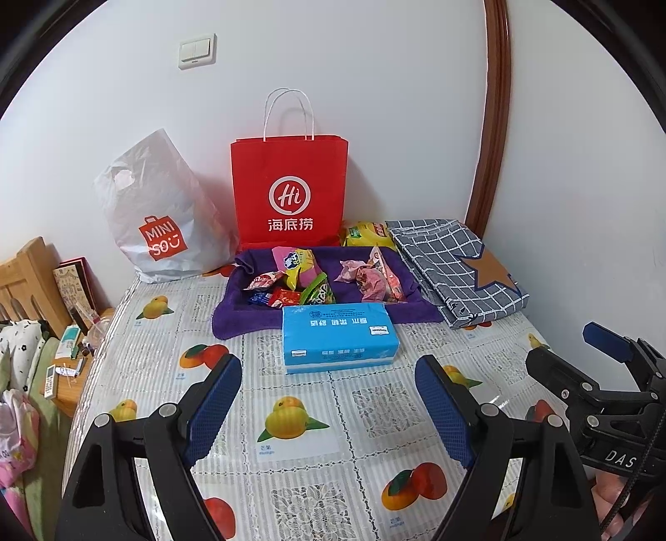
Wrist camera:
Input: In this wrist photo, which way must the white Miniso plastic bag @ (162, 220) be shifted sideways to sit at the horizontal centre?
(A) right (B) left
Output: A
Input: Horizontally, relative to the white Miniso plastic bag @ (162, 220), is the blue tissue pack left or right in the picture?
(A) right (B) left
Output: A
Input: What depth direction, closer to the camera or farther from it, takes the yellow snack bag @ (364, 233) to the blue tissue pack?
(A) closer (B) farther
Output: A
